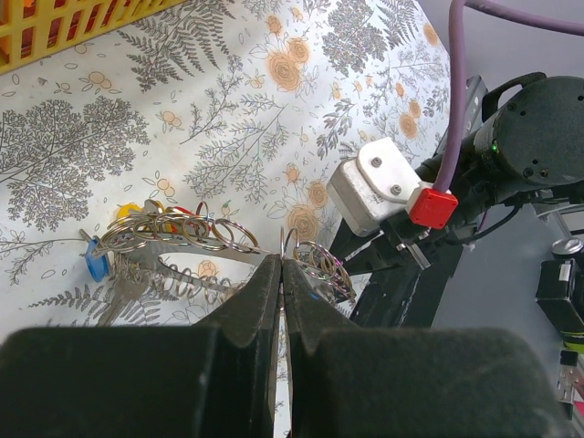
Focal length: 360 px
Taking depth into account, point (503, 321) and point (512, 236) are 165 millimeters apart.
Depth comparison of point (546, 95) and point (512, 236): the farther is point (512, 236).
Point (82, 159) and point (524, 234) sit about 750 millimeters from each other.
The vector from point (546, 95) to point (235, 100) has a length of 253 millimeters.
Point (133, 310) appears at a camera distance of 263 millimeters.
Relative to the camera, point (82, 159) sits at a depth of 261 millimeters.
